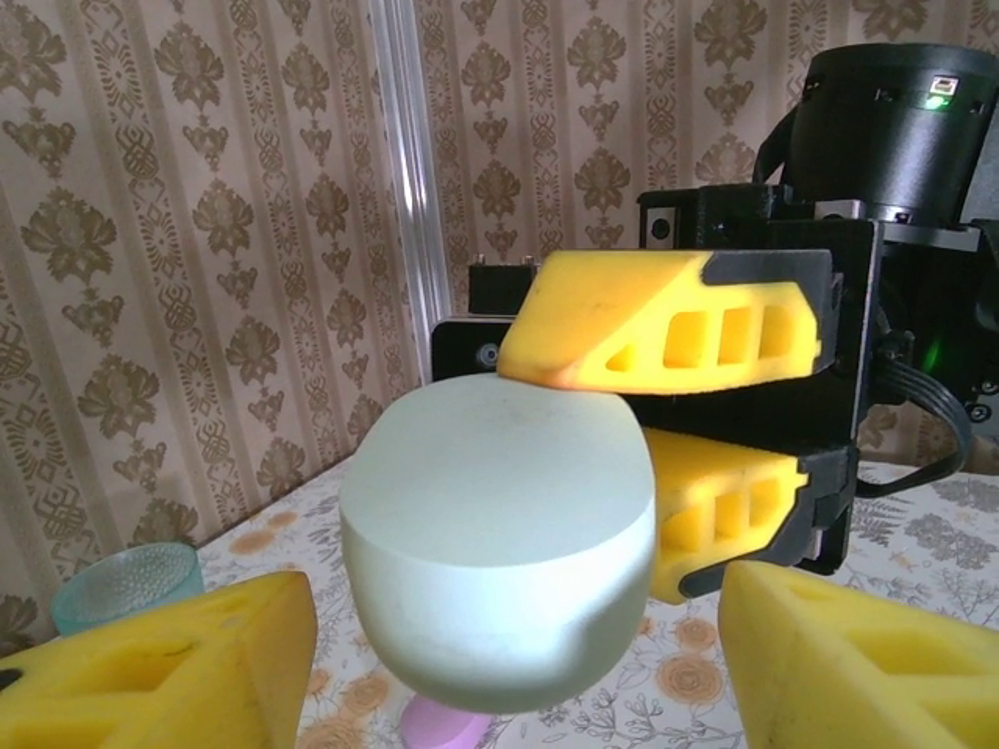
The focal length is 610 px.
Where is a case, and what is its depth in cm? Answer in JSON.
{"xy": [497, 546], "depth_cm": 6.1}
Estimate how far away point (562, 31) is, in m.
0.678
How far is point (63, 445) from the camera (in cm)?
47.9
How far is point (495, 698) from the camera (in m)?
0.067
